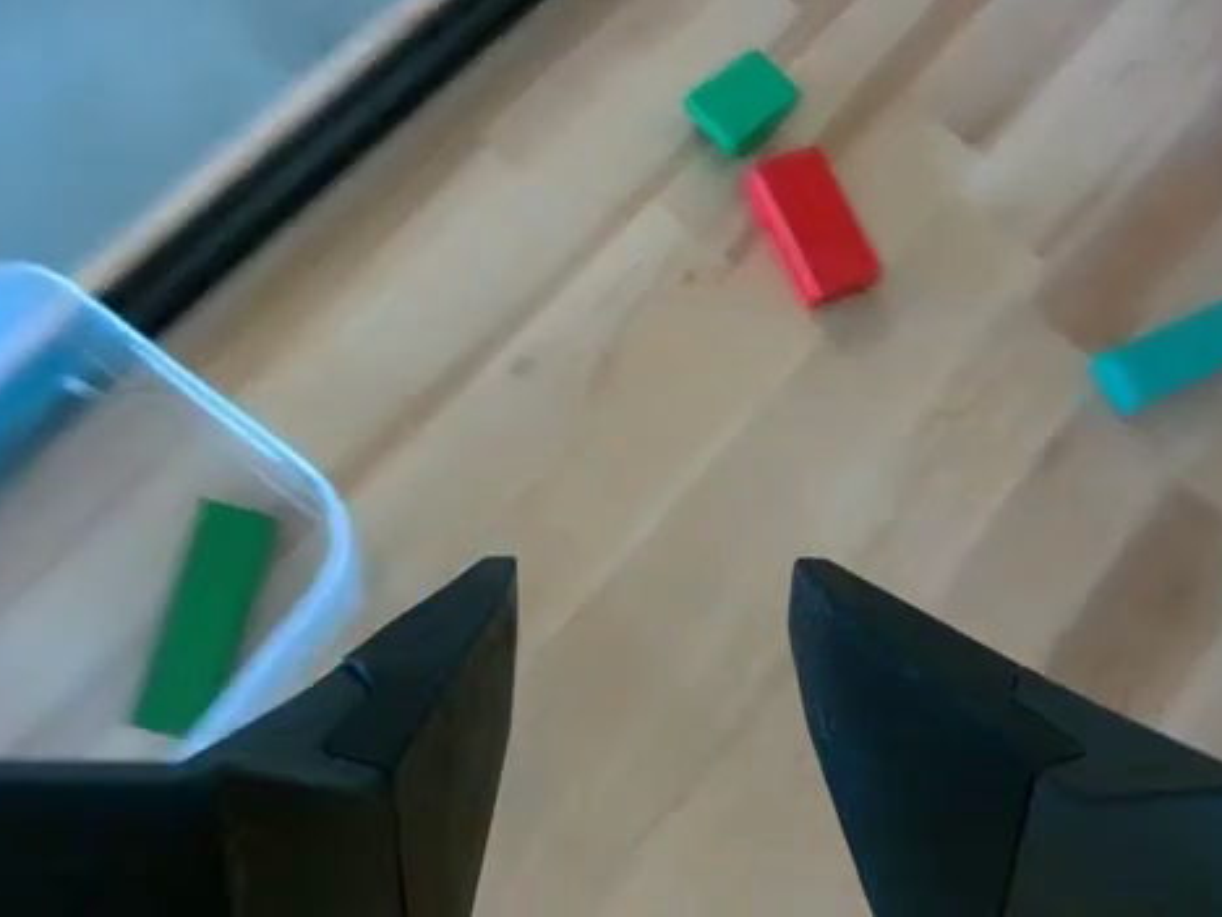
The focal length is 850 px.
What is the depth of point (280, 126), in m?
0.330
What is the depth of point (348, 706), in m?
0.066
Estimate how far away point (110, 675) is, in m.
0.289
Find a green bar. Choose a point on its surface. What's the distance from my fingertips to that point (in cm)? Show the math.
Where the fingertips would meet: at (668, 603), depth ≈ 11.0 cm
Green bar: at (212, 612), depth ≈ 28.1 cm
Forward = object depth − fingertip depth = 28.1 − 11.0 = 17.1 cm
Right of the fingertips ≈ -13.6 cm
Down from the fingertips ≈ 3.4 cm
Total distance = √(forward² + right² + down²) = √(17.1² + (-13.6)² + 3.4²) = 22.1 cm
